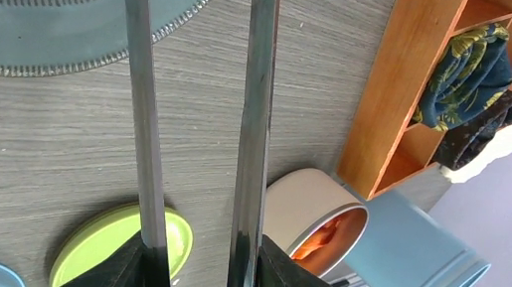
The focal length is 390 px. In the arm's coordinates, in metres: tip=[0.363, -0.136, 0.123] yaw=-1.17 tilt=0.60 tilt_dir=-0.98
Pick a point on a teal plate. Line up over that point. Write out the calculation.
Teal plate: pixel (19, 15)
Going straight down, the gripper lands at: (92, 107)
Offset right in the picture ≈ -0.025 m
Offset up in the picture ≈ 0.059 m
Picture right, in the arm's axes = (cos(yaw), sin(yaw)) = (cos(-1.17), sin(-1.17)) = (0.390, -0.921)
Picture up, in the arm's axes = (-sin(yaw), cos(yaw)) = (0.921, 0.390)
Move = offset right * picture right + offset up * picture up = -0.025 * (0.390, -0.921) + 0.059 * (0.921, 0.390) = (0.045, 0.046) m
Target = tip + move = (0.363, -0.136) + (0.045, 0.046) = (0.408, -0.090) m
Length of the move = sqrt(0.045^2 + 0.046^2) = 0.064 m
Lined up to begin with (within 0.02 m)? 0.064 >= 0.02, so no
